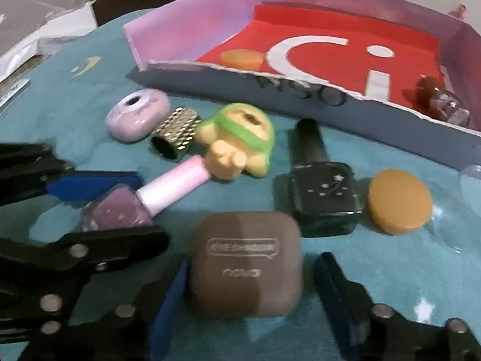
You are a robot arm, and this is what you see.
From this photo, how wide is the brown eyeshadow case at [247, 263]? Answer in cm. About 4.6 cm
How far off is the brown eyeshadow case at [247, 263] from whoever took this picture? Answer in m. About 0.107 m
